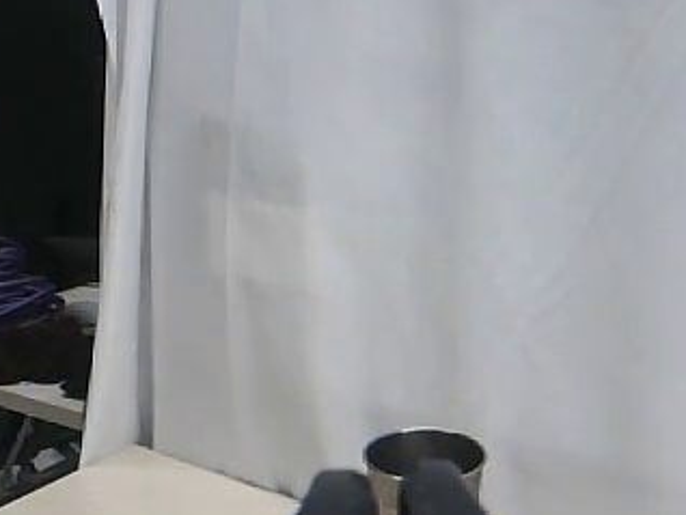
Between the cup near (400, 449) and the point at (197, 50), the distance is 396 millimeters.
Between the point at (182, 421) and the point at (475, 162), the distance is 423 millimeters.
Between the point at (374, 164) and the point at (290, 5), the distance is 148 millimeters.
